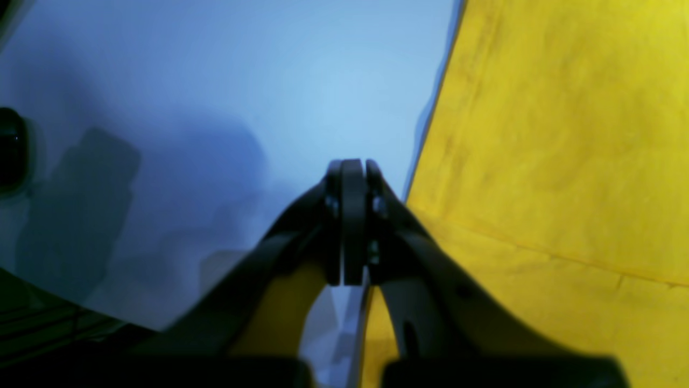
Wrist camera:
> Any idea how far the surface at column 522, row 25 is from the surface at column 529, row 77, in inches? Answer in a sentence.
The real-world distance between the surface at column 522, row 25 and the surface at column 529, row 77 is approximately 1.2 inches.
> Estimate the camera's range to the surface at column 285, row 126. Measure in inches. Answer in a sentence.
The surface at column 285, row 126 sits 7.5 inches from the camera.
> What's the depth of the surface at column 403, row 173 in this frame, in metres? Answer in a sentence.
The camera is separated from the surface at column 403, row 173 by 0.176 metres.
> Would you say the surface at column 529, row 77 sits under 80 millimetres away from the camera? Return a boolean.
false
